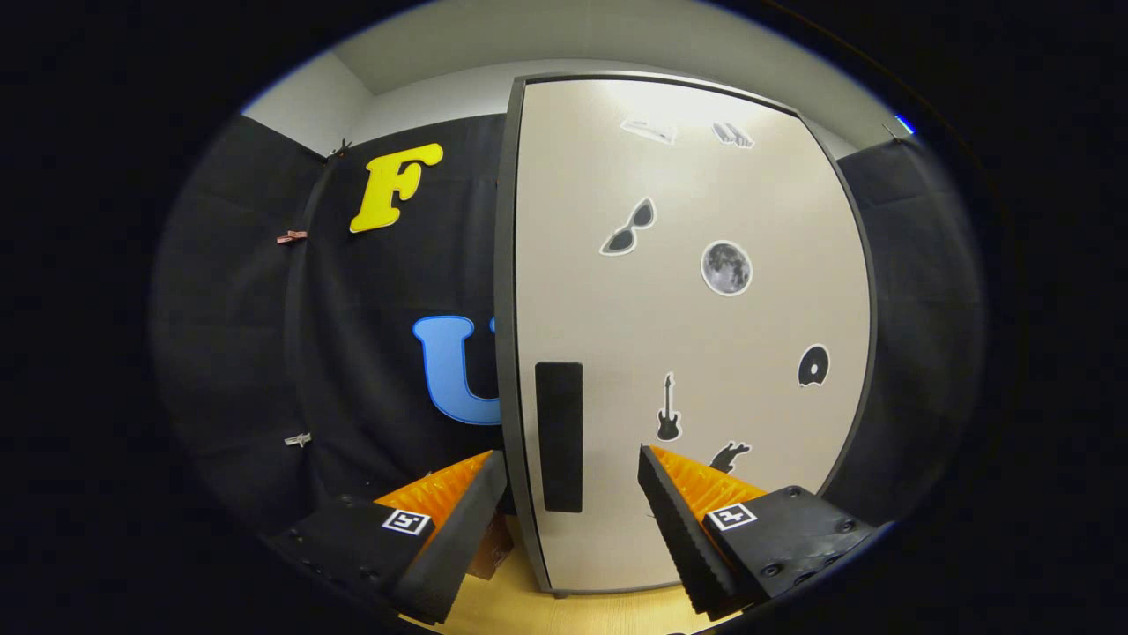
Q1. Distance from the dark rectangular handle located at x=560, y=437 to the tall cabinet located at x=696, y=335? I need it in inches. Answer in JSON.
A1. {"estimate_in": 5.3}

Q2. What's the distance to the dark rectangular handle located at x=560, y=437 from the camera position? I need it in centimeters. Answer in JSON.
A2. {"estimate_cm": 20.7}

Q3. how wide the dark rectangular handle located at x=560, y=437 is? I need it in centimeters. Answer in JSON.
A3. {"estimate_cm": 3.3}

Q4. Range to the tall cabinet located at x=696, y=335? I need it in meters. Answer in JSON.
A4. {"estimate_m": 0.201}

